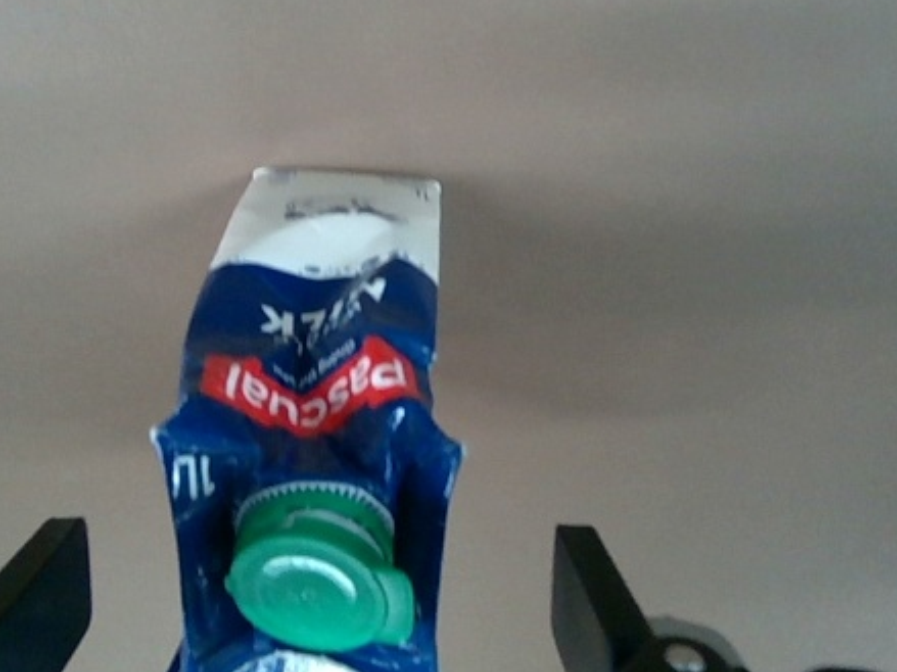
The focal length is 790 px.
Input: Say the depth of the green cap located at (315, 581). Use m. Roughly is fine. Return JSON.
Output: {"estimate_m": 0.14}
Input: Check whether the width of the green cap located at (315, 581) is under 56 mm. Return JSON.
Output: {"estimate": true}
